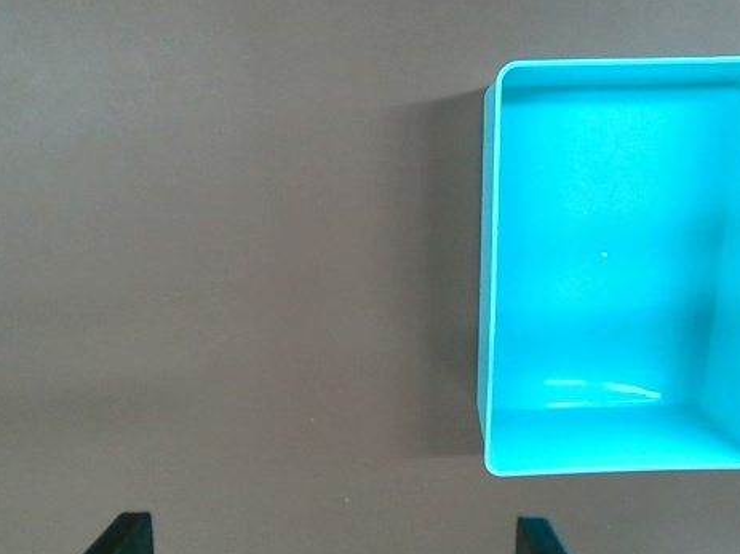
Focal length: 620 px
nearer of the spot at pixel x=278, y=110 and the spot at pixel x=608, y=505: spot at pixel x=278, y=110
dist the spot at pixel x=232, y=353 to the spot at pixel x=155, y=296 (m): 0.087
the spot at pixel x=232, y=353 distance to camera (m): 0.578
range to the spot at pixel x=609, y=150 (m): 0.535
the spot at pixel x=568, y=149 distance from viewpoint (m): 0.534
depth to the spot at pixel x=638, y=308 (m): 0.567
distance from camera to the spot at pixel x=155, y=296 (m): 0.565
